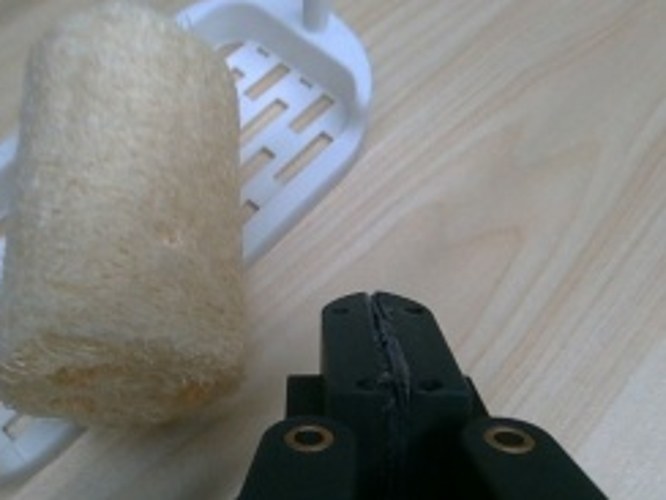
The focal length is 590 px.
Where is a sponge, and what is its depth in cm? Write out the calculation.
Pixel: (116, 353)
Edge pixels: (12, 214), (241, 214)
Apparent size = 241 - 12 = 229 px
Actual size: about 4.5 cm
Distance = focal length * actual size / apparent size = 590 * 4.5 / 229 = 11.6 cm
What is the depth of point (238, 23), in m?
0.181
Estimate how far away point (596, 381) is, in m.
0.155
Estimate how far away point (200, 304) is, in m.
0.115
